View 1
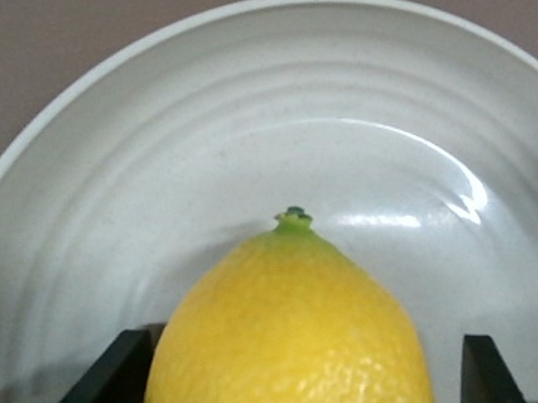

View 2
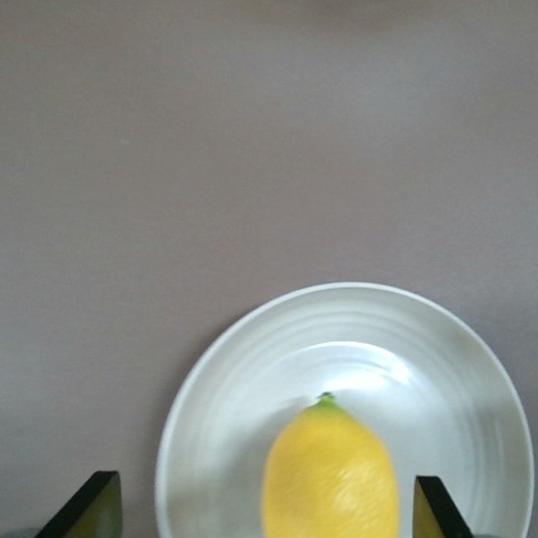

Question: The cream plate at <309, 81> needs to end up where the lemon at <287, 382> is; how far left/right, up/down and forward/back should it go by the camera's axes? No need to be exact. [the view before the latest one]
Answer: 0 cm to the left / 6 cm down / 6 cm back

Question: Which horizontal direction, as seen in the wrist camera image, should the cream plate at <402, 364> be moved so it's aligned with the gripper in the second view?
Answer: left

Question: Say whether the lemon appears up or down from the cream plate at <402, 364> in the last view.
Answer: down

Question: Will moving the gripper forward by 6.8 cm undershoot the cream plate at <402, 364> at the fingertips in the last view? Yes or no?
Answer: yes

